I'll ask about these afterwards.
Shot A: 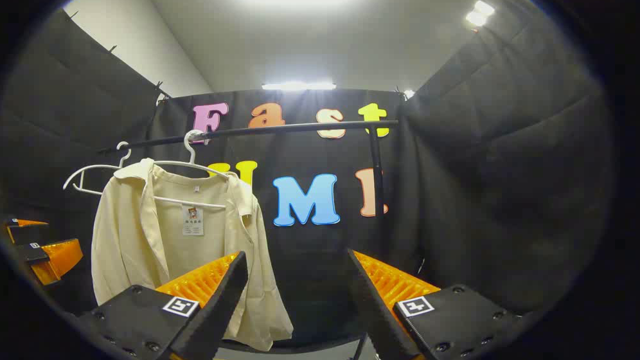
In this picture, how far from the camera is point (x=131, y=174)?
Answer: about 26.2cm
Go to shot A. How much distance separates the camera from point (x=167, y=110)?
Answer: about 103.6cm
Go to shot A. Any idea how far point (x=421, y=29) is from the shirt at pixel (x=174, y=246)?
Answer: about 311.7cm
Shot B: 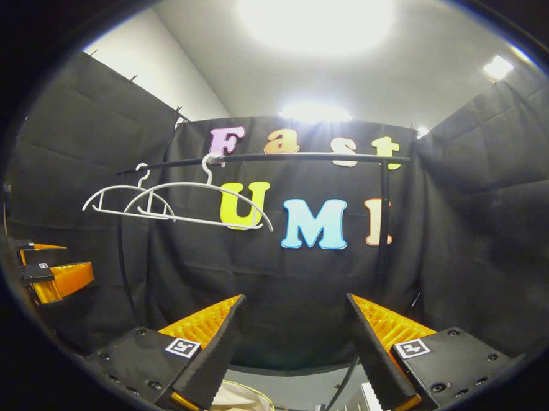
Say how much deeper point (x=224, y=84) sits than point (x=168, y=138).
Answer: about 106.5cm
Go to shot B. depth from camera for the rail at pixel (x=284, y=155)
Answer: about 41.8cm
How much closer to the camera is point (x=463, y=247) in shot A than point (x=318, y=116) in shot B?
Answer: 53.6cm
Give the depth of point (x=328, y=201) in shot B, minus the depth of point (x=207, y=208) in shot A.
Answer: 60.8cm
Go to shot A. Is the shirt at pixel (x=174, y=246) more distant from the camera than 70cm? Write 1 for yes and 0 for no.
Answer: 0
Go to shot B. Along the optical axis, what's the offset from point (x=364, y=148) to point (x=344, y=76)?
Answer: about 83.0cm
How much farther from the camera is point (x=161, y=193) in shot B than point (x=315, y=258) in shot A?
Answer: 19.9cm
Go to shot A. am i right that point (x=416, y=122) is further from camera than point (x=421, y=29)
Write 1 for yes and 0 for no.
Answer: 0
